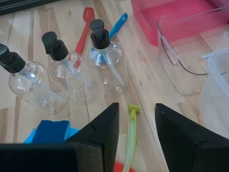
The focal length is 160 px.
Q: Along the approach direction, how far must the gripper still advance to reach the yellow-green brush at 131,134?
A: Ignoring sideways offset, the yellow-green brush at 131,134 is ahead of the fingertips along the tool axis by 0.194m.
